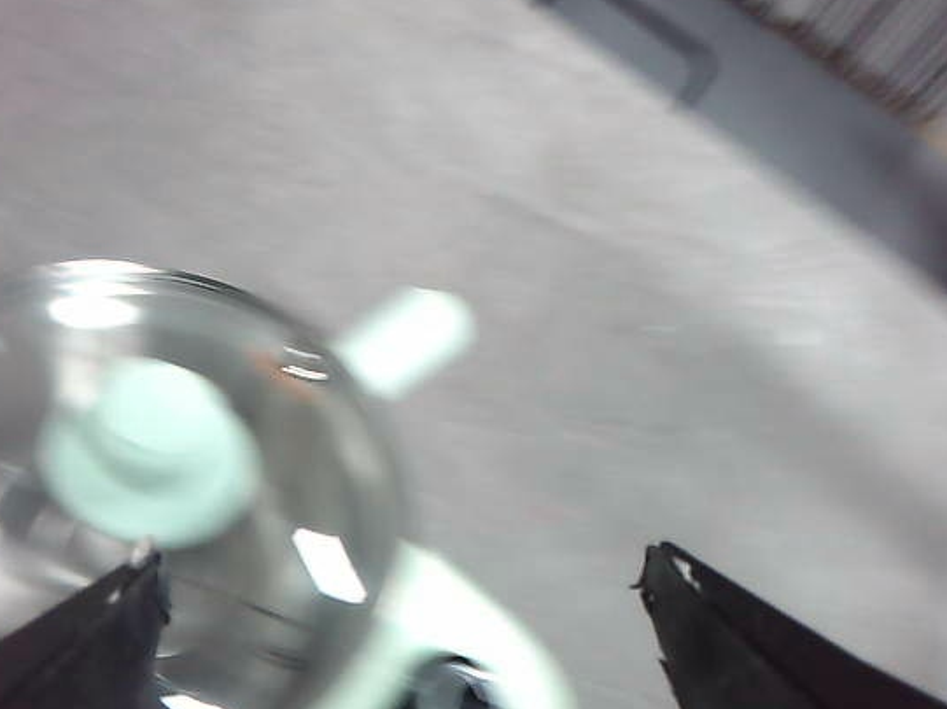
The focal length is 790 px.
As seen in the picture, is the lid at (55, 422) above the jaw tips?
Yep.
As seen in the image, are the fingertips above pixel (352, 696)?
Yep.
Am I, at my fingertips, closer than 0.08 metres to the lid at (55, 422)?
Nope.
